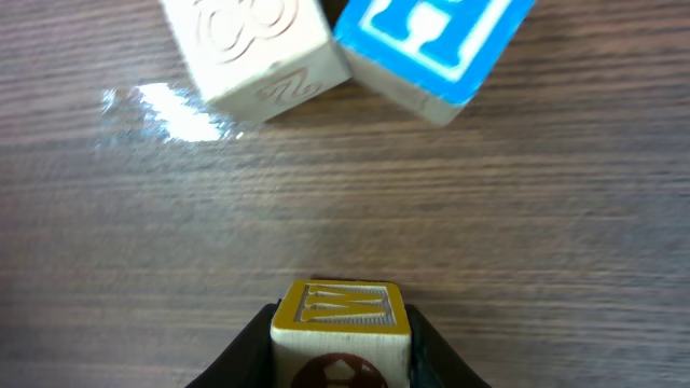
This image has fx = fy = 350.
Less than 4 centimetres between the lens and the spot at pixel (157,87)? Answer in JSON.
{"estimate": false}
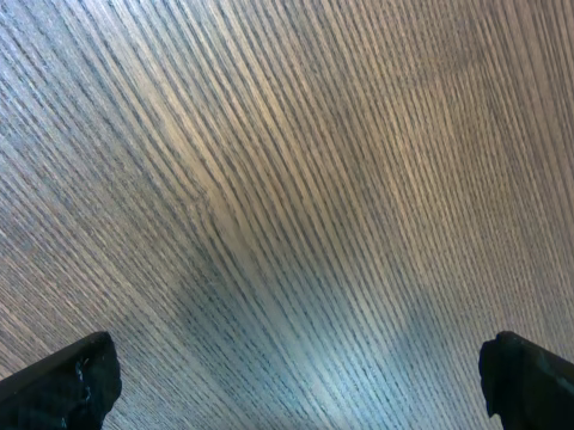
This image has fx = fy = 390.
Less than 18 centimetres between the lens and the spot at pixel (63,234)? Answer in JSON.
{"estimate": true}
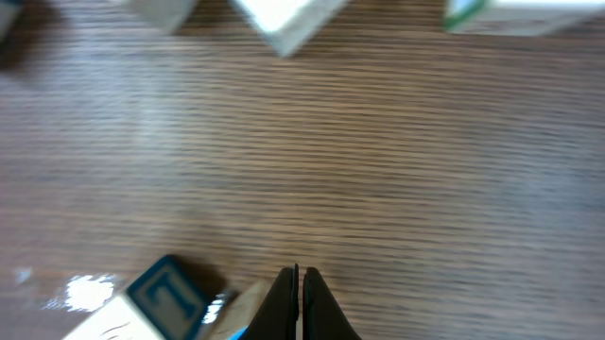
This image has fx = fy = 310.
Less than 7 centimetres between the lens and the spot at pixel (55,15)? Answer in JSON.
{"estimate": false}
